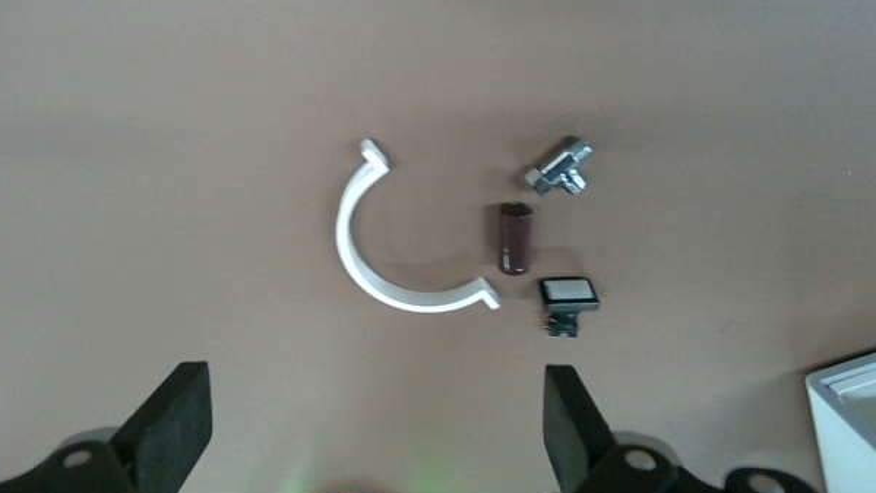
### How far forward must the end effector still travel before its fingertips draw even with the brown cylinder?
13.3in

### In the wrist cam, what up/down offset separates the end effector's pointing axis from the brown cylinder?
0.2in up

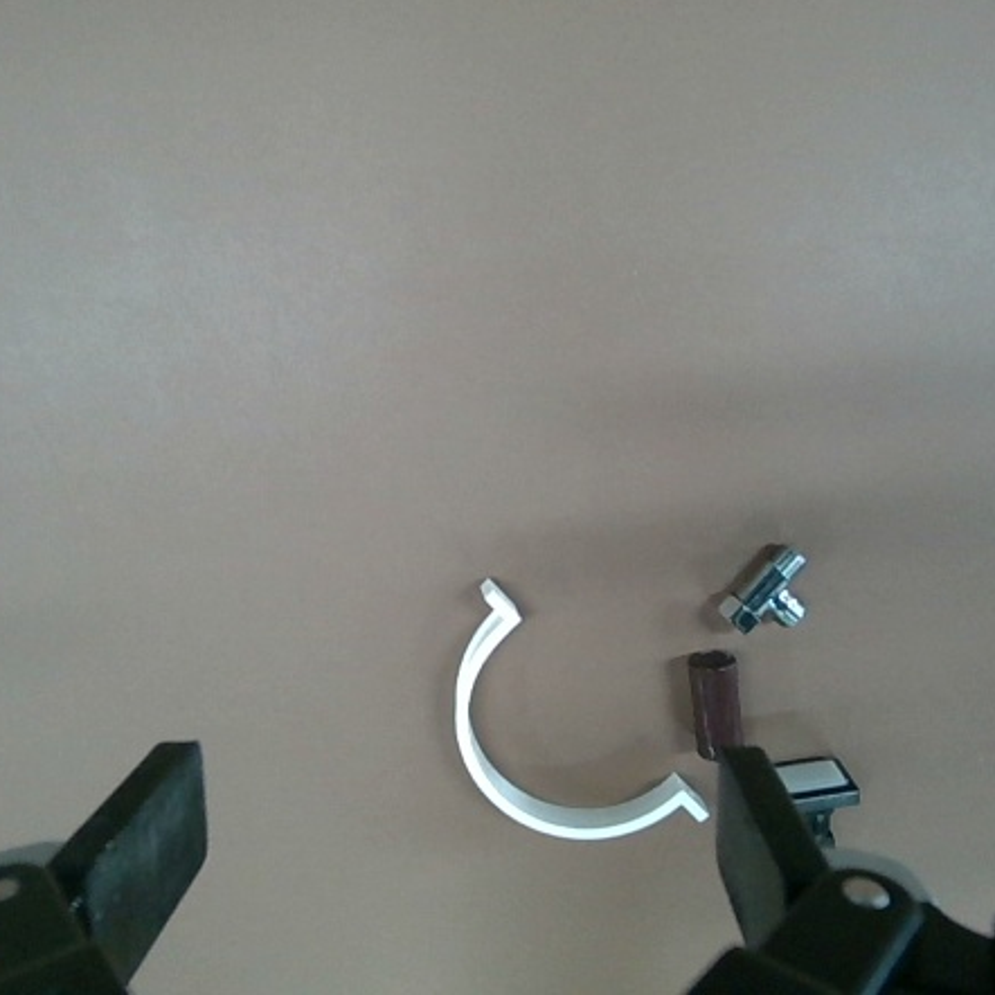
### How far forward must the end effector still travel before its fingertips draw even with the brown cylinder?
13.8in

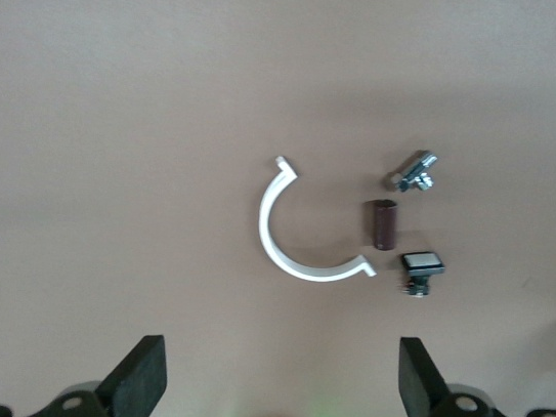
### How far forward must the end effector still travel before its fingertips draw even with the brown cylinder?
13.3in

